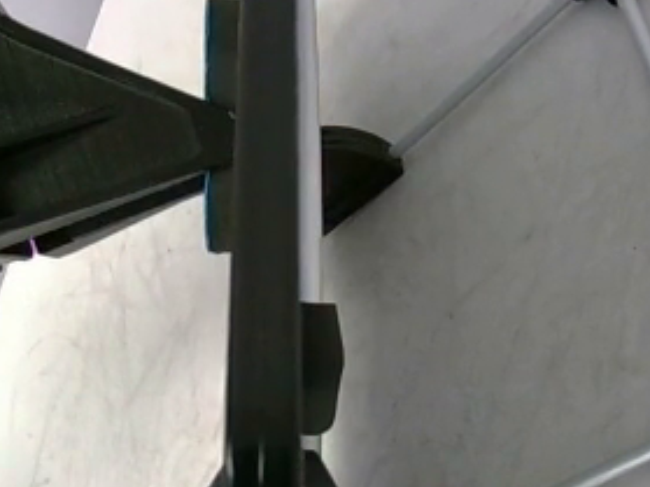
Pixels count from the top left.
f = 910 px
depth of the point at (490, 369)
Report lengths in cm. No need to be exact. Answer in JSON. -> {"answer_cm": 25}
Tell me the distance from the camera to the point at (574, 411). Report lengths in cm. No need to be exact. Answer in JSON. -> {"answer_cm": 22}
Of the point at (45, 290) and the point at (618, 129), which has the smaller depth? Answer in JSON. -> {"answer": "point at (618, 129)"}
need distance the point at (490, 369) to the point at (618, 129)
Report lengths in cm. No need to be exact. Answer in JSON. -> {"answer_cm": 7}
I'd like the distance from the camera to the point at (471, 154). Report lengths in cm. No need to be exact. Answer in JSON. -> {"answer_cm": 30}
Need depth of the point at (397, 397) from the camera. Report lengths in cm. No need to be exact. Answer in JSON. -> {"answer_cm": 28}
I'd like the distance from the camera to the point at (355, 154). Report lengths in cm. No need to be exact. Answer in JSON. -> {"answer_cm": 32}
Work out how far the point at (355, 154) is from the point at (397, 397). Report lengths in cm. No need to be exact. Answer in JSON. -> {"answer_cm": 9}
